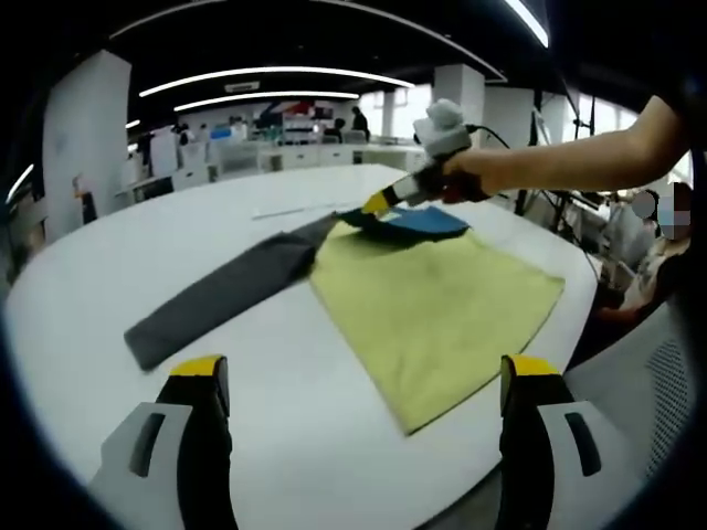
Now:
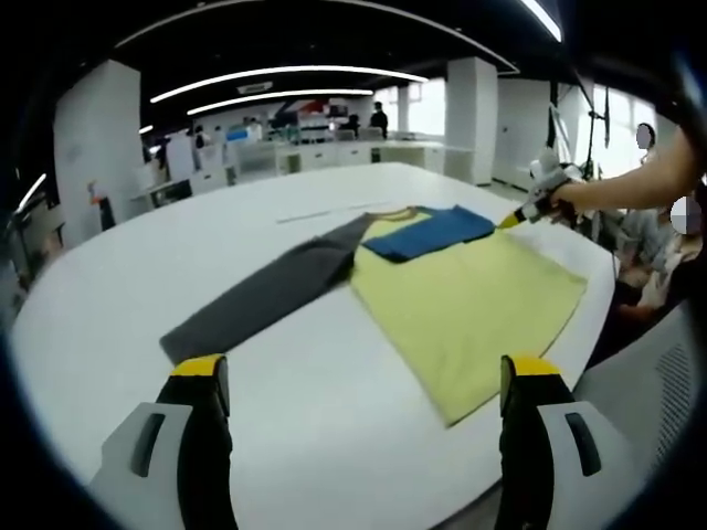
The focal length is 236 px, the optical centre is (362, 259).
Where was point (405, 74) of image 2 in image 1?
[392, 79]
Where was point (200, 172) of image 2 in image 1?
[182, 170]
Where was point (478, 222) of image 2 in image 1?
[450, 222]
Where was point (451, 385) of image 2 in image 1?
[409, 389]
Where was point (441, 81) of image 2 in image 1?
[427, 87]
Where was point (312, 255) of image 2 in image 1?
[275, 251]
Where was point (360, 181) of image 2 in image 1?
[336, 181]
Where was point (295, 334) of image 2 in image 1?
[250, 329]
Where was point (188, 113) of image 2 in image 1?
[175, 109]
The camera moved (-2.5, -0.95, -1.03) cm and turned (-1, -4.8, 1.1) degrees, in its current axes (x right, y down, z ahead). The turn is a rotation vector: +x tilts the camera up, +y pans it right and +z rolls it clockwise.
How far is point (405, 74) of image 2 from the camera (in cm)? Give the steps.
Same point in image 1: (392, 79)
Lens distortion: too large to triangulate
Estimated depth ≈ 437.0 cm
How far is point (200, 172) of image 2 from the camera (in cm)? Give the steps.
Same point in image 1: (182, 170)
Lens distortion: too large to triangulate
Estimated depth ≈ 175.5 cm
